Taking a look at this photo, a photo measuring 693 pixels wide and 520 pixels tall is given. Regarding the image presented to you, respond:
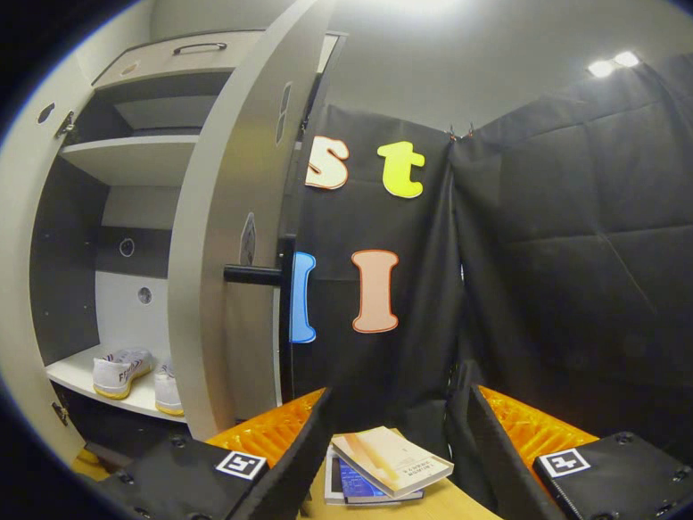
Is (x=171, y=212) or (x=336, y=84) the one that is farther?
(x=336, y=84)

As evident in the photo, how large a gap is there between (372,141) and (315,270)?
0.590 m

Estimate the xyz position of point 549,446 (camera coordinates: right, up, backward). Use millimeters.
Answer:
(69, -78, -62)

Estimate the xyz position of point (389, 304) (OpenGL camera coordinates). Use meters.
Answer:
(0.144, -0.173, -0.956)

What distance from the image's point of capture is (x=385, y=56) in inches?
37.64

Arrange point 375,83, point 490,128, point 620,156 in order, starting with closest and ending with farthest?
point 620,156, point 490,128, point 375,83

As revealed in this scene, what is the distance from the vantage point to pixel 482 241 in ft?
2.860

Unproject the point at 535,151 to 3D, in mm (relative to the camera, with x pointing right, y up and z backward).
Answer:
(528, 372, -639)

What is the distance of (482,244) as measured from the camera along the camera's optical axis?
87.2 cm

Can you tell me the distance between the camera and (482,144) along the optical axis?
2.907 feet

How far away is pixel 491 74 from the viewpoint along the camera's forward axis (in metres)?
0.866

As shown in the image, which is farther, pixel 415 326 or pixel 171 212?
pixel 415 326

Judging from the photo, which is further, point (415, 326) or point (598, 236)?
point (415, 326)

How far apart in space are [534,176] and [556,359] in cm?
58.0

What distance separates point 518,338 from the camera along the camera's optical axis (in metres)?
0.700

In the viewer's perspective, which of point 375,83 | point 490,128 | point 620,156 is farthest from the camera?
point 375,83

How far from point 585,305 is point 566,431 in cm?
61.2

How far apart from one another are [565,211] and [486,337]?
0.529 m

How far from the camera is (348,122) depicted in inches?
38.95

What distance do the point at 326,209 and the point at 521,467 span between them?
0.915m

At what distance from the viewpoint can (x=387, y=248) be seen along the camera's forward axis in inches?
38.29

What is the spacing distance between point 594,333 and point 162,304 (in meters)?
0.985

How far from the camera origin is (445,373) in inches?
37.05
